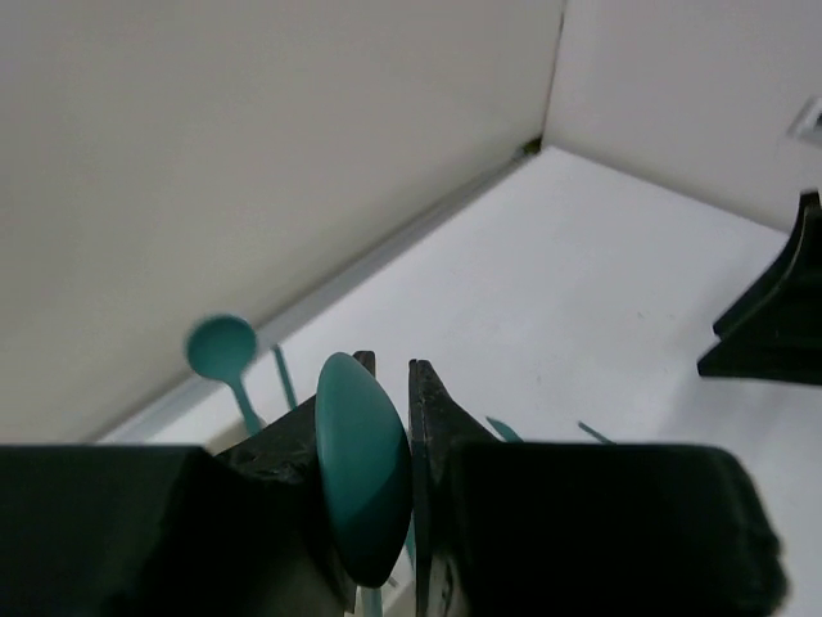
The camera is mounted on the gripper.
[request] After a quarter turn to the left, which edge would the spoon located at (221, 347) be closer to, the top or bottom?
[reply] Bottom.
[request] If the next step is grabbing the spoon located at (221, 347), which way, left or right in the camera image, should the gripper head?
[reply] Left.
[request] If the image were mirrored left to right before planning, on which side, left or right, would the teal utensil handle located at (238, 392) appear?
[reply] Right.
